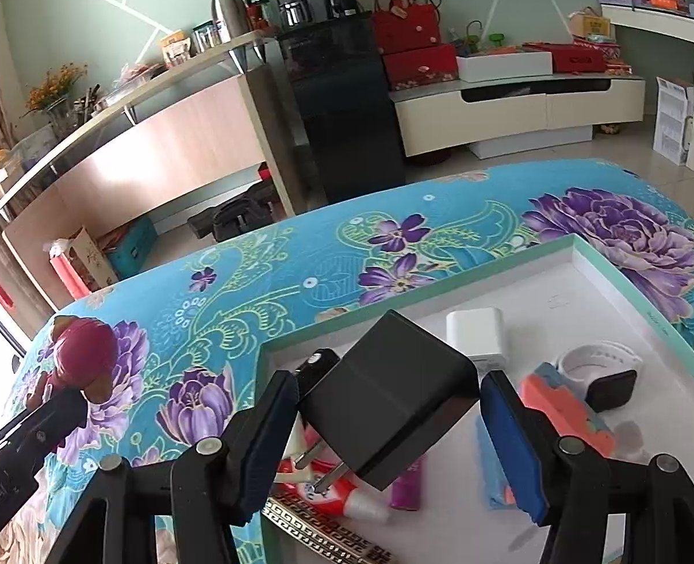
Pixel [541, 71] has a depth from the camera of 112.3 centimeters.
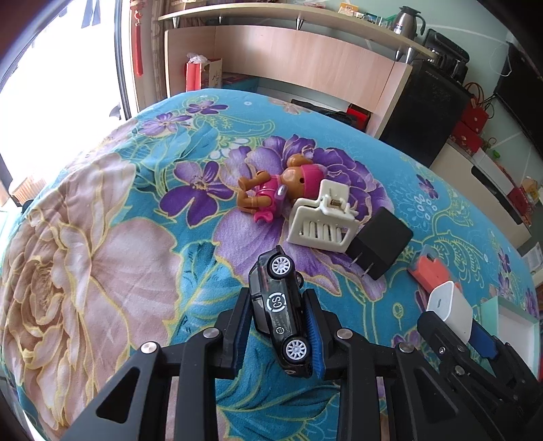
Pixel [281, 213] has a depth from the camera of 17.6 centimeters.
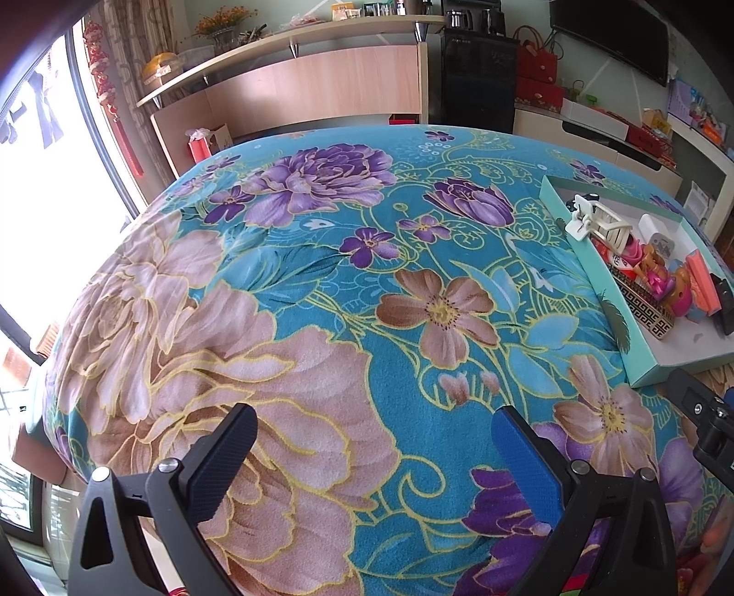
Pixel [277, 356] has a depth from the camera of 16.2 centimeters.
